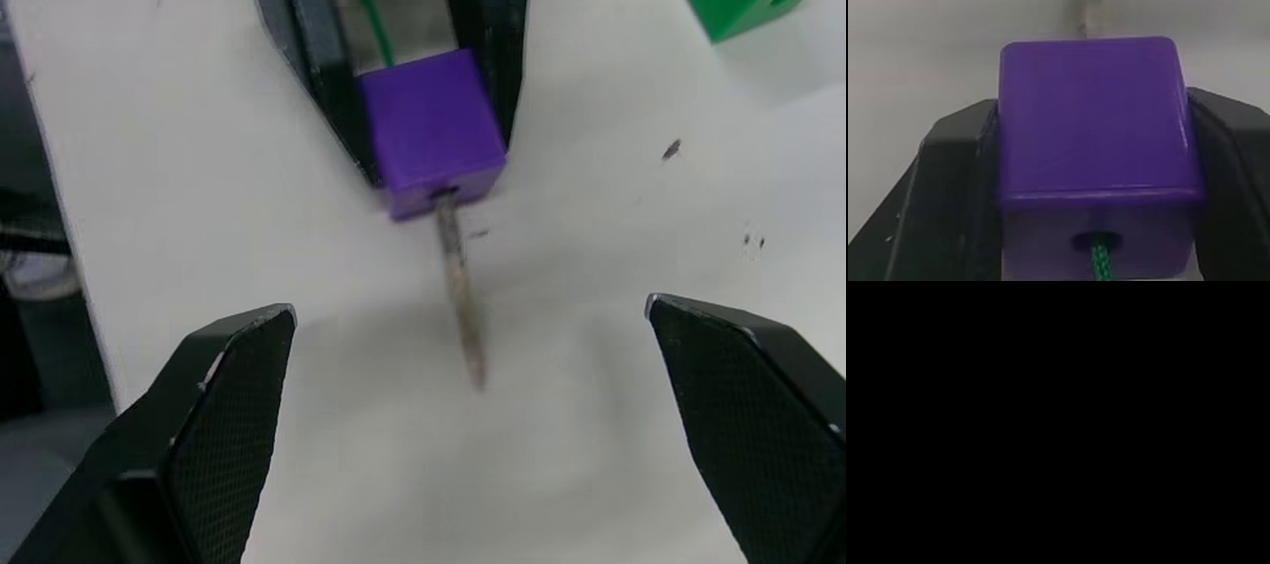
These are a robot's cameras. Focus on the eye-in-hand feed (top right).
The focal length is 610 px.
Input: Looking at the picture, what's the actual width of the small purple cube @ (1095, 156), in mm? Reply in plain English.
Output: A gripper closing on the small purple cube @ (1095, 156) needs an opening of about 27mm.
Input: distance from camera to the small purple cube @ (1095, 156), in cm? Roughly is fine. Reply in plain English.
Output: The z-distance from the camera to the small purple cube @ (1095, 156) is 8cm.
